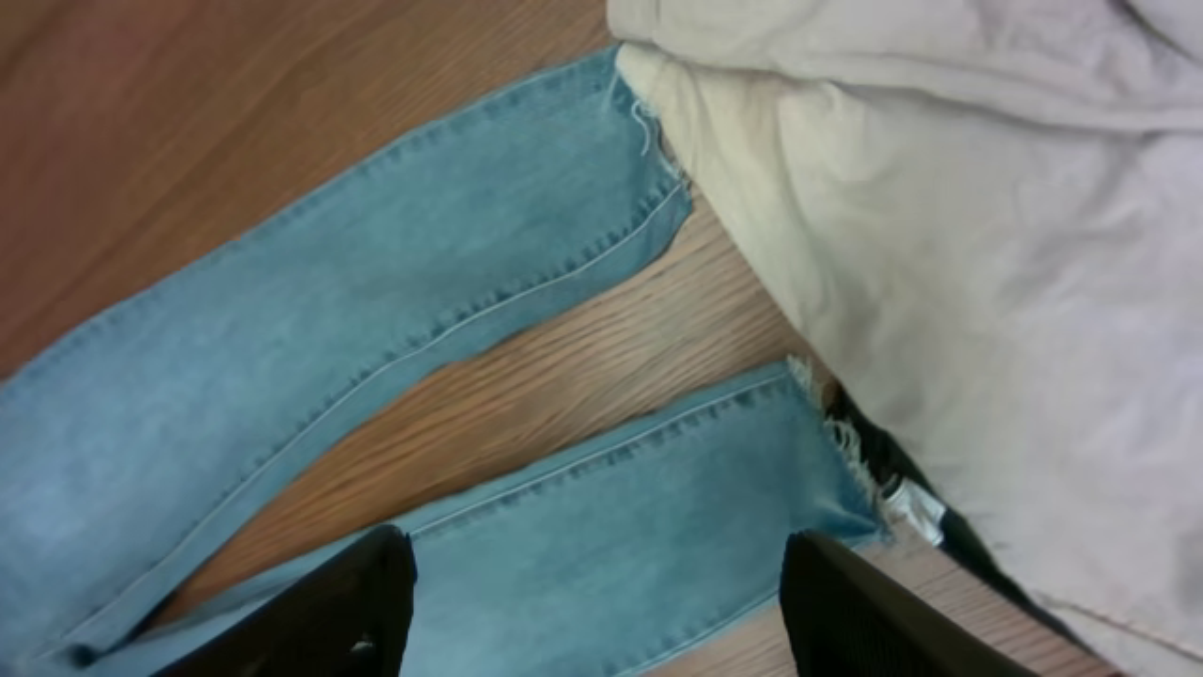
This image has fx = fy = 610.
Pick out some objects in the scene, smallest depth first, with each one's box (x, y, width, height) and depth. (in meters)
- white cloth: [609, 0, 594, 675], 0.302 m
- black strap: [829, 391, 261, 260], 0.347 m
- blue denim pants: [0, 49, 880, 626], 0.483 m

